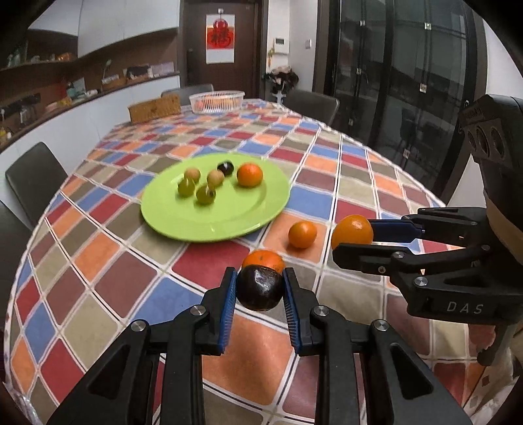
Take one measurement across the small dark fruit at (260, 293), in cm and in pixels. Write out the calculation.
Real span ≈ 2.6 cm
Endpoints: (260, 265), (260, 311)
Span in the image = 311 - 265 = 46 px
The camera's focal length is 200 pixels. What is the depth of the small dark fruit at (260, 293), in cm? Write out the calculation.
Depth = focal length * real span / span in the image = 200 * 2.6 / 46 = 11.3 cm
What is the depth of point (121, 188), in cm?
31.8
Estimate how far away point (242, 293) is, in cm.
10.6
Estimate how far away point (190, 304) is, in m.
0.171
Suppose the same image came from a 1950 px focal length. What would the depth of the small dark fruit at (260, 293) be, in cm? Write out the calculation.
Depth = focal length * real span / span in the image = 1950 * 2.6 / 46 = 110.2 cm
